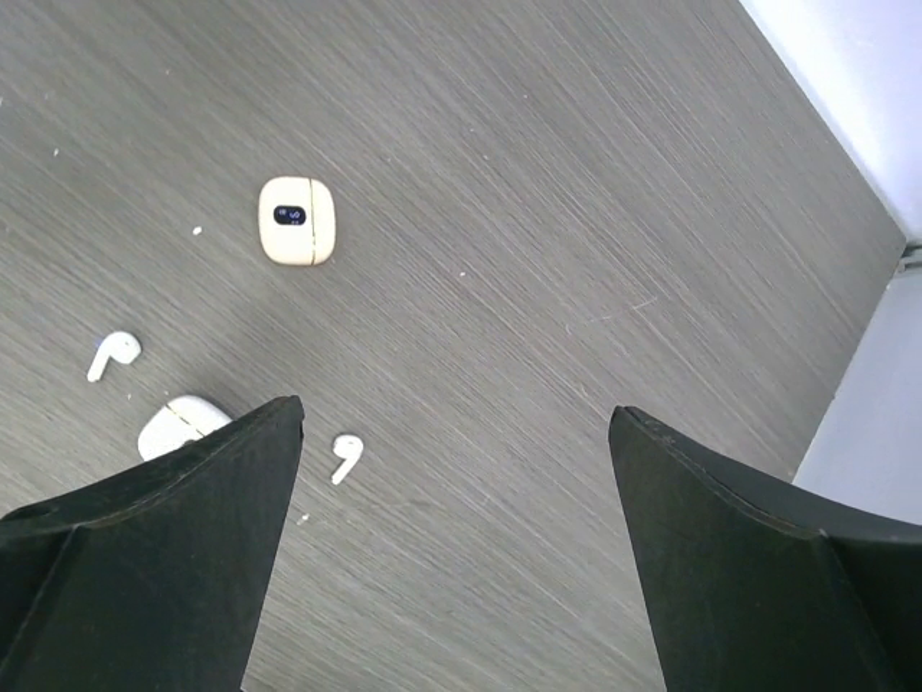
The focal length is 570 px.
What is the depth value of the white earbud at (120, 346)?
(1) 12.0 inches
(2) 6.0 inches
(1)
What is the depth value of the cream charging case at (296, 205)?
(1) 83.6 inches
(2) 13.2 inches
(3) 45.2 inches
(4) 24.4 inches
(2)
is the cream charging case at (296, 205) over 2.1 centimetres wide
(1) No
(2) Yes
(2)
